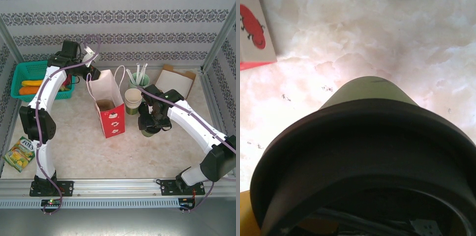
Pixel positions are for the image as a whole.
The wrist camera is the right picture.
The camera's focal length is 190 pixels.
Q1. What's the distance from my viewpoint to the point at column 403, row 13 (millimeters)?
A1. I'd estimate 202 millimeters.

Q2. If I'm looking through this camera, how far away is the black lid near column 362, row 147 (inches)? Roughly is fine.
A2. The black lid near column 362, row 147 sits about 2 inches away.

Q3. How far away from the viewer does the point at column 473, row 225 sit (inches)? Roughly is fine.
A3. 2 inches or so.

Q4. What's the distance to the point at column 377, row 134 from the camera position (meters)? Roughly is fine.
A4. 0.06 meters or so.

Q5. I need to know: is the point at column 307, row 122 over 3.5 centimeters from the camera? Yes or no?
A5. yes

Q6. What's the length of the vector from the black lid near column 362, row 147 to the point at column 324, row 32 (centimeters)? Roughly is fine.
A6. My estimate is 19 centimeters.

